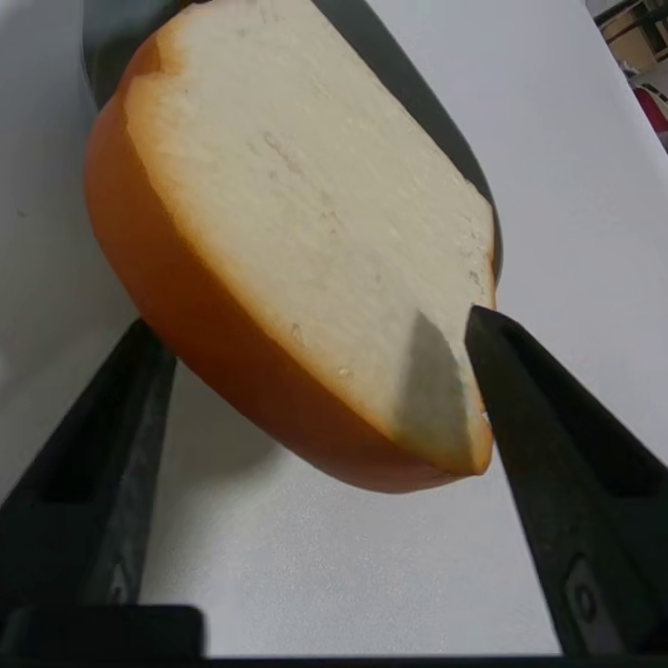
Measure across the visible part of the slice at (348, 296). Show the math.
Real size: about 10.0 cm
Edge pixels: (135, 55), (490, 457)
Apparent size = sqrt((490 - 135)^2 + (457 - 55)^2) = 536 px
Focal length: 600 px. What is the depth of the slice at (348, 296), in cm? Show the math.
Distance = focal length * real size / apparent size = 600 * 10.0 / 536 = 11.2 cm
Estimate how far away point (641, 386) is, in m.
0.317
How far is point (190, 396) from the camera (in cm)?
13.9
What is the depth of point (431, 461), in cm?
10.6
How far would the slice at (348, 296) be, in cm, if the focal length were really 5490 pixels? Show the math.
Distance = focal length * real size / apparent size = 5490 * 10.0 / 536 = 102.4 cm
